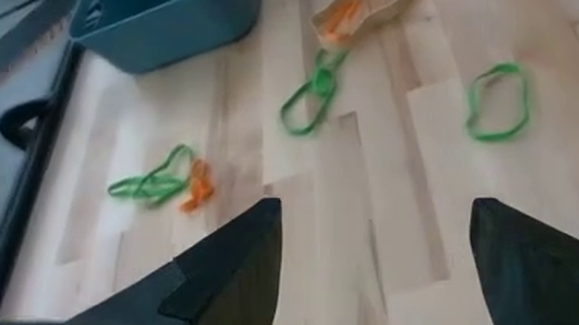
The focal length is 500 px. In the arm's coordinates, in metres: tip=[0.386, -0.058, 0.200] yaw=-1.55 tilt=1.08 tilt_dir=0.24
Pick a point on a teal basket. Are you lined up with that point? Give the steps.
Teal basket: at (157, 14)
Going straight down, the gripper lands: below the image
Error right in the image ≈ -0.246 m
Error up in the image ≈ 0.340 m
Image right, in the arm's axes = (cos(yaw), sin(yaw)) = (cos(-1.55), sin(-1.55)) = (0.021, -1.000)
Image up, in the arm's axes = (-sin(yaw), cos(yaw)) = (1.000, 0.021)
Move = error right * image right + error up * image up = -0.246 * (0.021, -1.000) + 0.340 * (1.000, 0.021) = (0.335, 0.253) m
Target = tip + move = (0.386, -0.058) + (0.335, 0.253) = (0.721, 0.195) m
Length of the move = sqrt(0.335^2 + 0.253^2) = 0.420 m
Lined up (within 0.02 m)? 0.420 >= 0.02, so no
